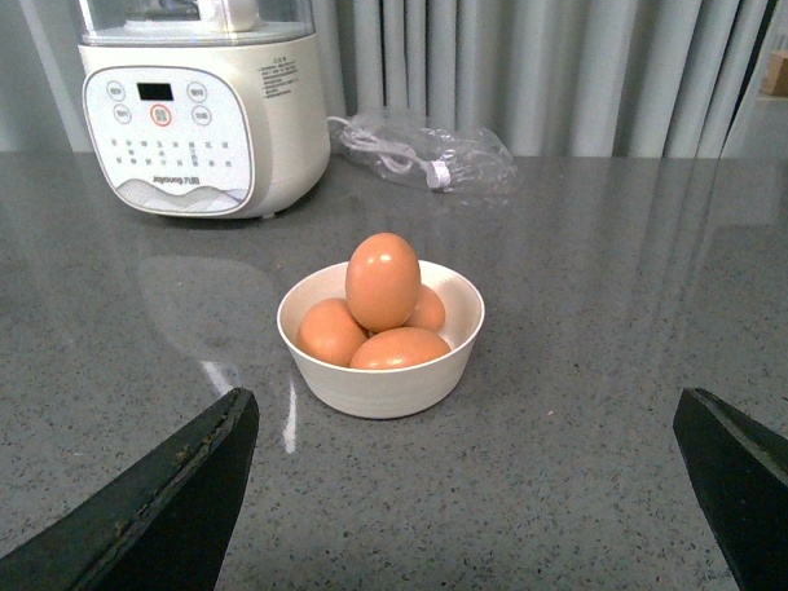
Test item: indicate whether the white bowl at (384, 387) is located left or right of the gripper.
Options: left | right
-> left
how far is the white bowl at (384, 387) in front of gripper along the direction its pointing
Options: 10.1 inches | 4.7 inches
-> 4.7 inches
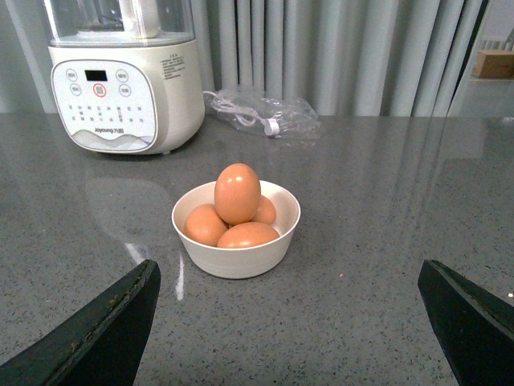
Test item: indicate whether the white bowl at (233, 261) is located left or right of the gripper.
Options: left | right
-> left
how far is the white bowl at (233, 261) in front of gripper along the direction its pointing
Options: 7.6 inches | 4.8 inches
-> 4.8 inches
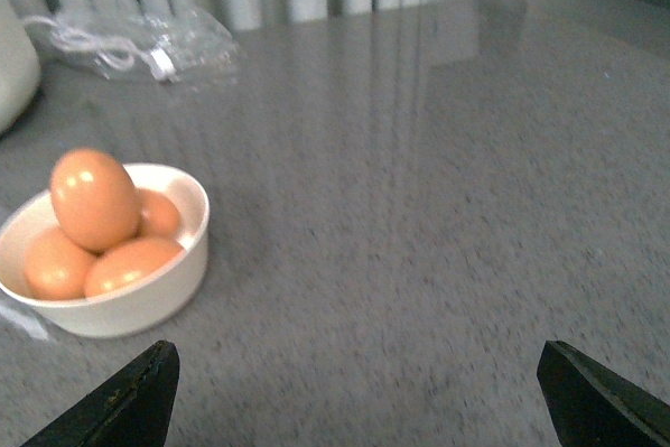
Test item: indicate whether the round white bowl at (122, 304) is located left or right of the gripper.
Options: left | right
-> left
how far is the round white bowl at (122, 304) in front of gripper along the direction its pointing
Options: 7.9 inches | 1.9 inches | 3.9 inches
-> 3.9 inches
